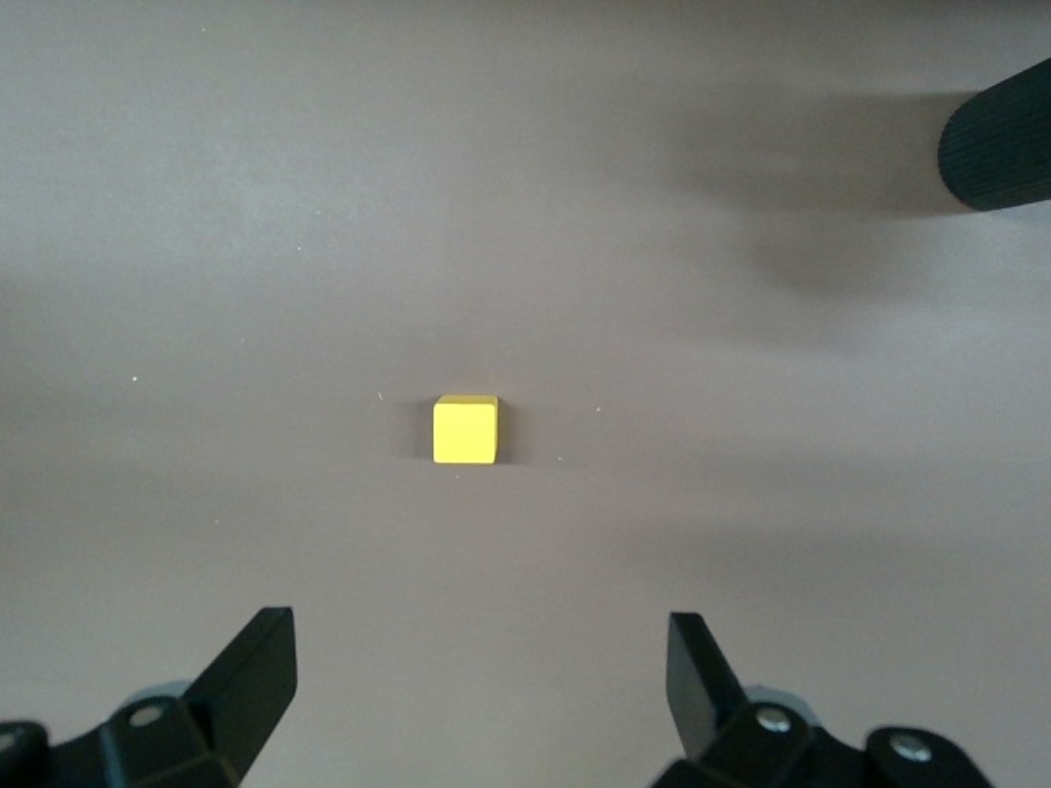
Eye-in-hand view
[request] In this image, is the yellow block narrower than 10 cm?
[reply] Yes
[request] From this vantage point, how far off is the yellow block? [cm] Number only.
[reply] 51.6
